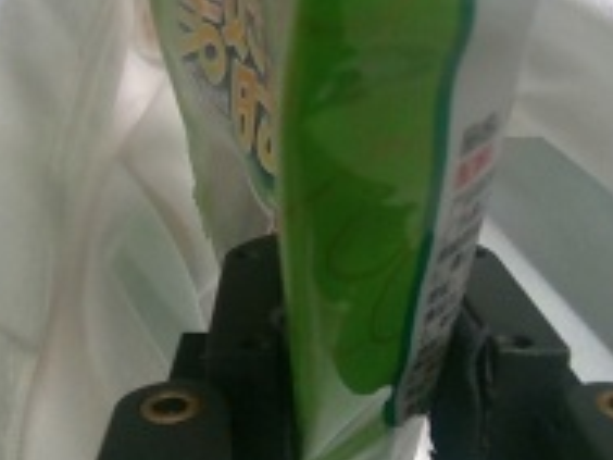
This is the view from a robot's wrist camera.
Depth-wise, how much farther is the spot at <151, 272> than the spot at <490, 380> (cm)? 10.1
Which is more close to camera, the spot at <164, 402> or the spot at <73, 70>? spot at <164, 402>
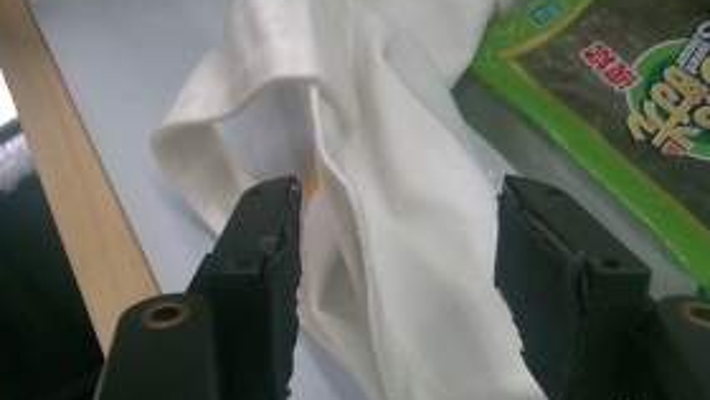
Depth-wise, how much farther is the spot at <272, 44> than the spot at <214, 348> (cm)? 5.5
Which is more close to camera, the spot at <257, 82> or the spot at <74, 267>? spot at <257, 82>
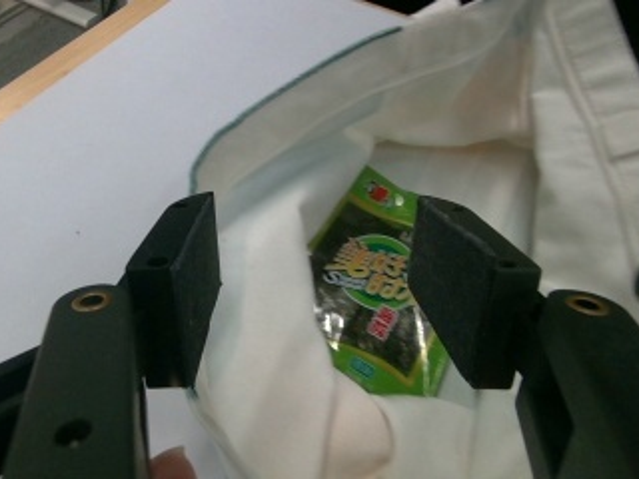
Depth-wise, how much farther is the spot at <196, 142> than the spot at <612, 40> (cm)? 7.7
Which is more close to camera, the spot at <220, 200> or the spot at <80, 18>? spot at <220, 200>
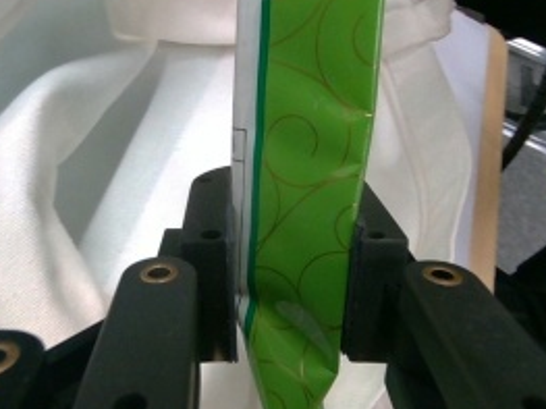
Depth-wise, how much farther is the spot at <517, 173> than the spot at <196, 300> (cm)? 128.0
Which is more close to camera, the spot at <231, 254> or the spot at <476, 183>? spot at <231, 254>
